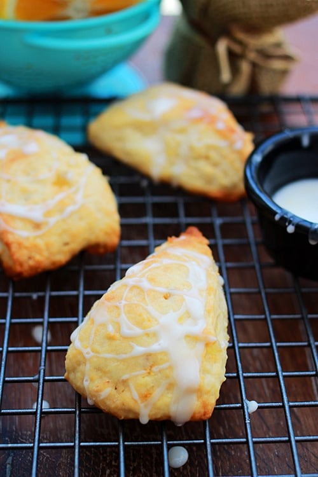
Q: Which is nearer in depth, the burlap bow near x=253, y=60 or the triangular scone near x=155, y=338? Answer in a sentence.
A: It's the triangular scone.
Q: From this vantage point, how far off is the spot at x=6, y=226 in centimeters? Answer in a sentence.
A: It's 50.5 centimetres away.
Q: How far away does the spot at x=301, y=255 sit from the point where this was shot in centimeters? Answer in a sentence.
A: It's about 51.3 centimetres away.
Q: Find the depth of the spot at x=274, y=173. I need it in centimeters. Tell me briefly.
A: 55.2 centimetres from the camera.
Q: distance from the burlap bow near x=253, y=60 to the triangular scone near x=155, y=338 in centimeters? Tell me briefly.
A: roughly 26.9 centimetres
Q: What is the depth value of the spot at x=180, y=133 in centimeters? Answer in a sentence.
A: That's 58.1 centimetres.
